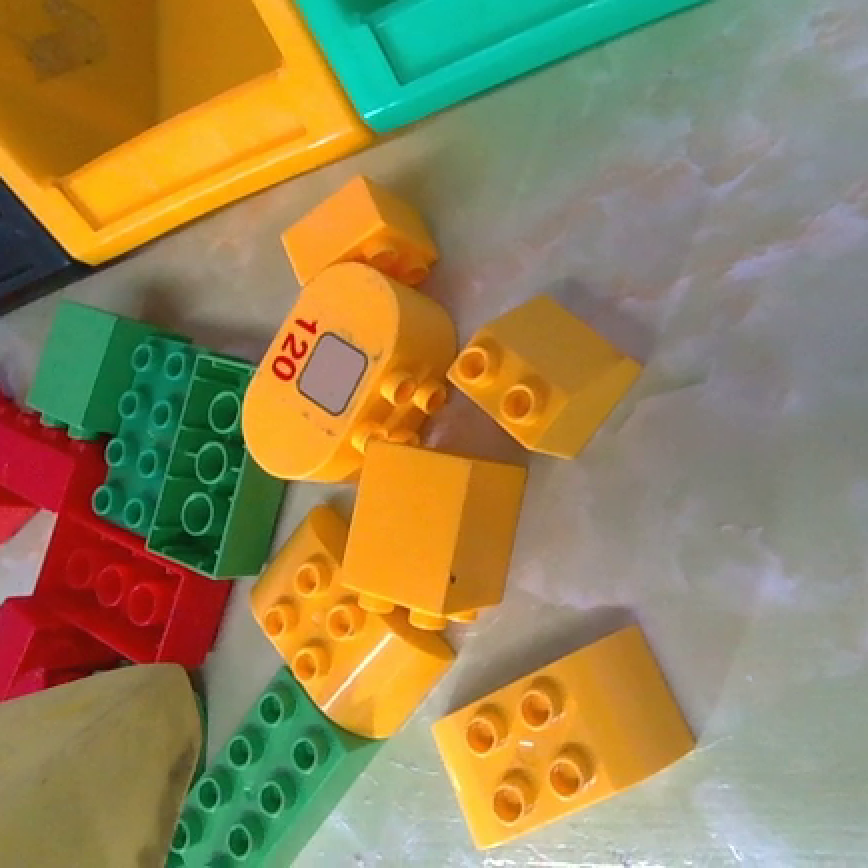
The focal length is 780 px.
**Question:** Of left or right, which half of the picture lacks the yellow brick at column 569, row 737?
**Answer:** left

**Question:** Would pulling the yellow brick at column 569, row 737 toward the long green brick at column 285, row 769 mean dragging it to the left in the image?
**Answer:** yes

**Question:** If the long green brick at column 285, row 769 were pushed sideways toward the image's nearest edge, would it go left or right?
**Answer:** left

